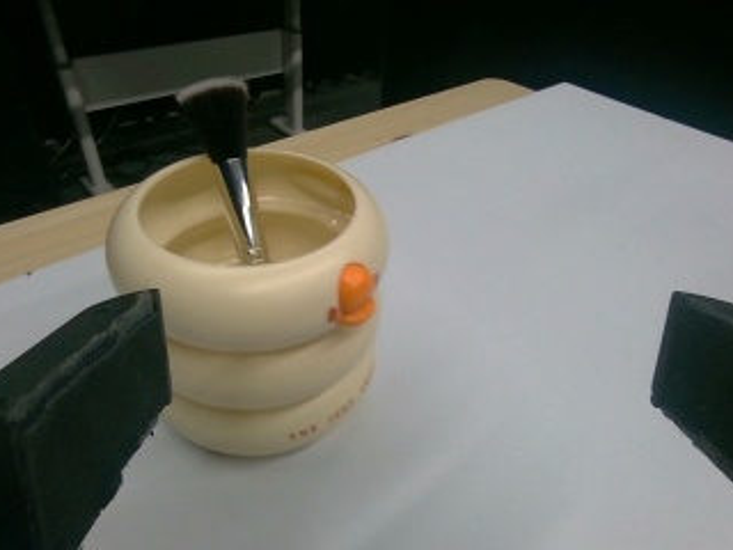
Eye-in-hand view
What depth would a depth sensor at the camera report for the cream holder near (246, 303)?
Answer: approx. 15.6 cm
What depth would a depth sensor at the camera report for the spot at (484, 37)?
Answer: approx. 114.0 cm
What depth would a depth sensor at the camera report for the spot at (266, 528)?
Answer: approx. 19.1 cm
